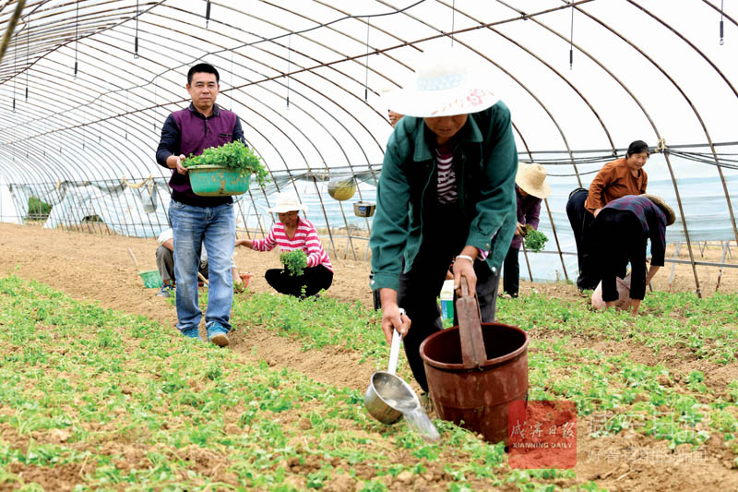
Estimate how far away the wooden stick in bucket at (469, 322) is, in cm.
249.2
